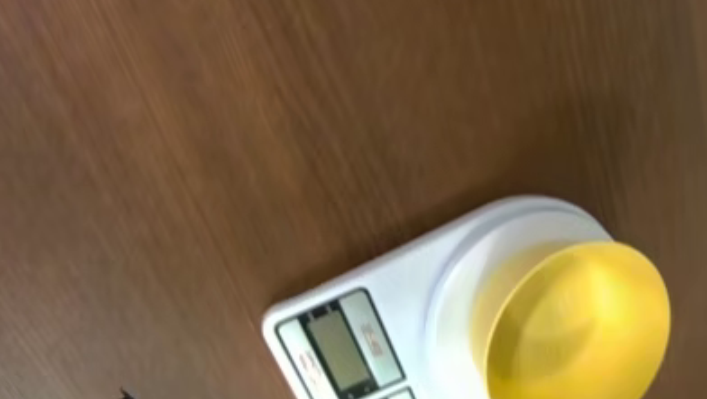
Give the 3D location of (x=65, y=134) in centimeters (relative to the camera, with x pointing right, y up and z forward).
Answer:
(-13.4, 3.0, 29.8)

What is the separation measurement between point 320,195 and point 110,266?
0.113 meters

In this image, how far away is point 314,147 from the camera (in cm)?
32.8

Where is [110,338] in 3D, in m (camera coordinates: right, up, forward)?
(-0.127, -0.074, 0.322)

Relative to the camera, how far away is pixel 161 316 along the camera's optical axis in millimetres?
326

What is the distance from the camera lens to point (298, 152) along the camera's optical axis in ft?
1.072

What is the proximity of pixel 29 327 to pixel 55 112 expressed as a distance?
0.108 m

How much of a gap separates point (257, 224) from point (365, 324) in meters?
0.082

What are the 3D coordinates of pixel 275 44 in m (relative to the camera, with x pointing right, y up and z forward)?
(-0.039, 0.079, 0.313)

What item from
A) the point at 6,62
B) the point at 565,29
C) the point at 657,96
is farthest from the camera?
the point at 657,96

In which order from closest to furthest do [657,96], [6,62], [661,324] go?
[6,62]
[661,324]
[657,96]

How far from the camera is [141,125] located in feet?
1.000

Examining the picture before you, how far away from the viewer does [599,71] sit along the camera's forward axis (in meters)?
0.366

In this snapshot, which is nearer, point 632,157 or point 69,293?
point 69,293

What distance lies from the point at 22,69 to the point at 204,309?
0.143 m

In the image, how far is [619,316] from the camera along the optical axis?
0.339 metres

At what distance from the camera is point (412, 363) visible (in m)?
0.346

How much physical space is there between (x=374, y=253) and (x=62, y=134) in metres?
0.170

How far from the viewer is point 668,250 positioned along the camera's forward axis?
0.412 m

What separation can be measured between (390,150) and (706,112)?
0.240 metres

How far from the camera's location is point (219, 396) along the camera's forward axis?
0.344 m
